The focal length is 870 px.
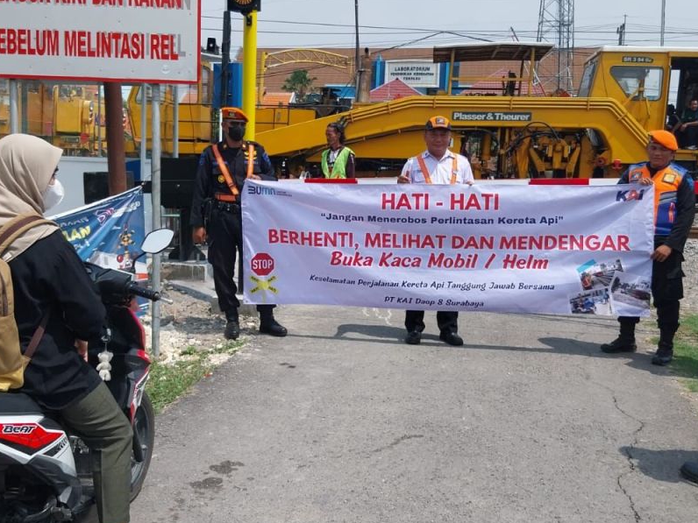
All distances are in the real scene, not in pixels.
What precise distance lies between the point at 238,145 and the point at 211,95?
9.32 metres

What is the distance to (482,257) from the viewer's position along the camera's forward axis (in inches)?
297

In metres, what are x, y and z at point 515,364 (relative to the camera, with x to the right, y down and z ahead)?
(1.32, 0.82, 6.98)

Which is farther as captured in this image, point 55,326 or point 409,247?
point 409,247

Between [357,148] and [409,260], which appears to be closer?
[409,260]

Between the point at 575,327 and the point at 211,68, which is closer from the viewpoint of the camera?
the point at 575,327

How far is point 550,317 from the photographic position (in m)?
9.06

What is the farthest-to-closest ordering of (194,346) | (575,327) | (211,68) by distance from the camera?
(211,68)
(575,327)
(194,346)

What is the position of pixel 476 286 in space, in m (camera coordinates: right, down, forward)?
(1.10, 0.21, 7.53)

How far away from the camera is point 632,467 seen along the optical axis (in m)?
4.95

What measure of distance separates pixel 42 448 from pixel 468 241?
5081mm

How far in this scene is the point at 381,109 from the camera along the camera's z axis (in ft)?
53.3

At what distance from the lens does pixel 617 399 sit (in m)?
6.22

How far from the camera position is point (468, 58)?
17397mm

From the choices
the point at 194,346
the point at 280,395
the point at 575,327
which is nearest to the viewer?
the point at 280,395

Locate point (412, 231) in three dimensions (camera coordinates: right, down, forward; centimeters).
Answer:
(55, -26, 755)

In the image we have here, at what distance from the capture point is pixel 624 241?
742 centimetres

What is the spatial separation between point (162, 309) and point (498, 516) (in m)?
5.39

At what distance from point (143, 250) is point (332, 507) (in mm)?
1559

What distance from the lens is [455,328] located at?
25.0ft

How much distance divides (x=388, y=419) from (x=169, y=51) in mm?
3106

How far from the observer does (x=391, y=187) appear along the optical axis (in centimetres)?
752

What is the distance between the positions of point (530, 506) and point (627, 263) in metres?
3.61
